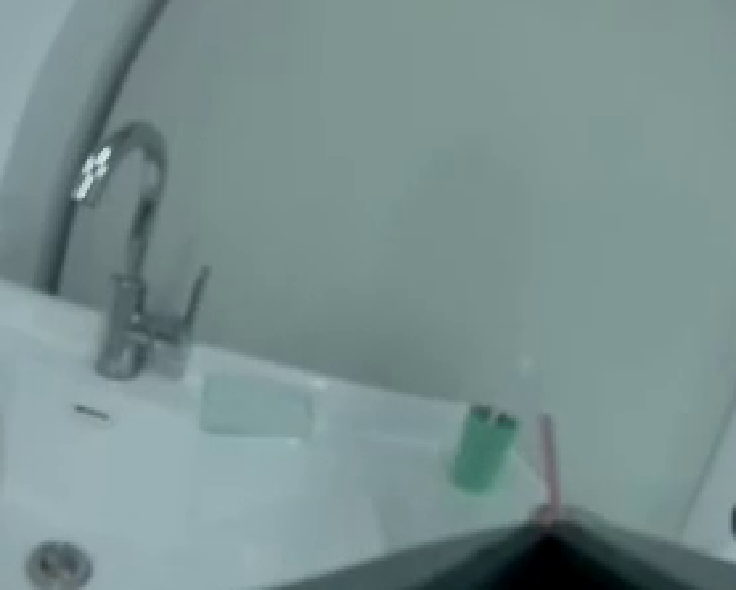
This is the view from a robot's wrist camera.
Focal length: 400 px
How far back from the lens is point (631, 22) in inches?
Roughly 24.7in.

From the camera, how far is point (393, 189) in inches?
Roughly 25.9in.

Tell which is farther away: point (258, 112) or point (406, 416).
Point (258, 112).

So how far away from us is point (369, 212) in this picture in inches?
Roughly 26.0in.

Work out how far point (565, 366) is from the camera's viewpoint. Report lengths in inches.
Roughly 28.3in.

